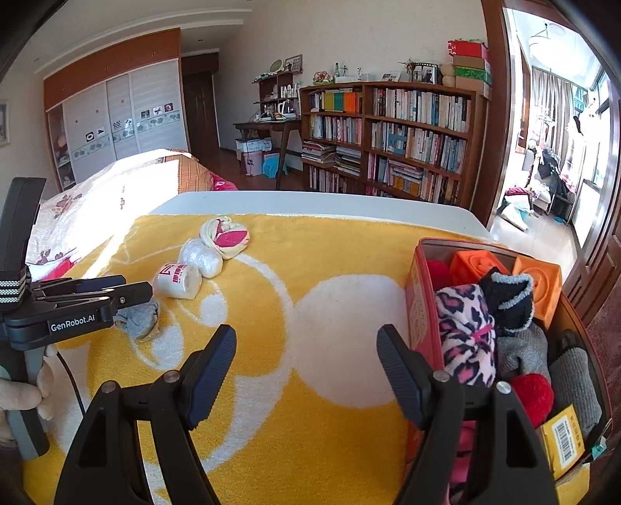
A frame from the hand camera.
what depth is the surface at (500, 349) at
Answer:
approximately 4.8 inches
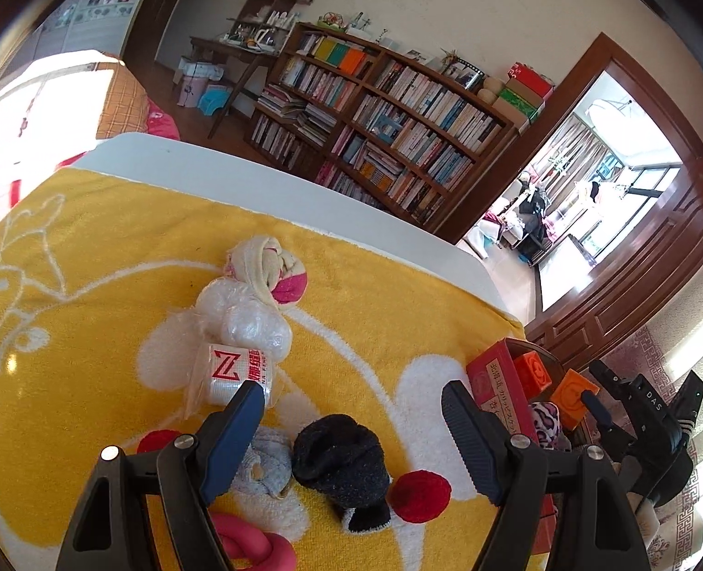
what depth is the surface at (460, 465) at
Answer:
approximately 8.0 inches
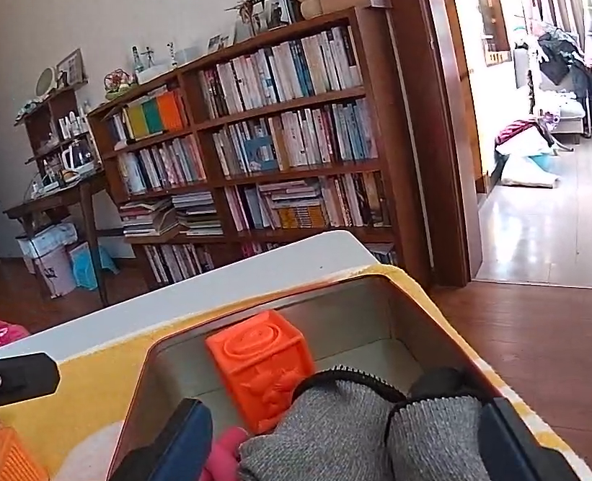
what depth is the surface at (115, 376) at
Answer:
approximately 15.2 inches
